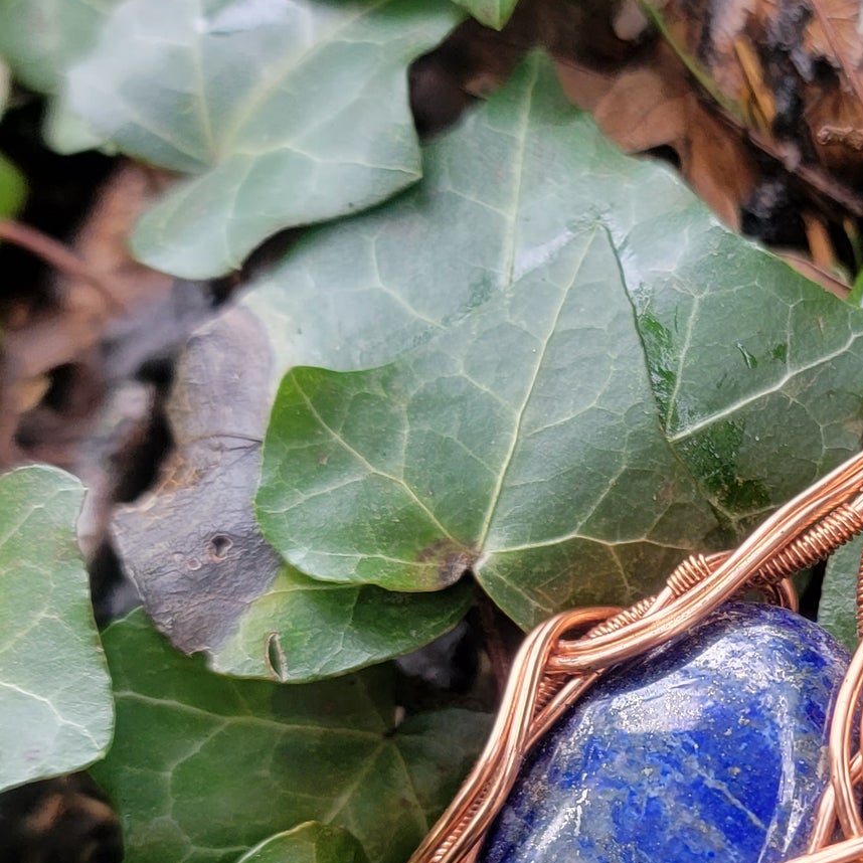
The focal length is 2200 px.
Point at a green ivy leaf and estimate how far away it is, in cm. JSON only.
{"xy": [553, 378], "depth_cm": 13.5}
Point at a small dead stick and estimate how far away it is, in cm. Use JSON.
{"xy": [830, 27], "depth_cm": 16.3}
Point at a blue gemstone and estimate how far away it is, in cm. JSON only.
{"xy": [634, 849], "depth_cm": 12.6}
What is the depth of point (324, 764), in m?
0.144
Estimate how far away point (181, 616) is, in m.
0.140
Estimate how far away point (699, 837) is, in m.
0.125
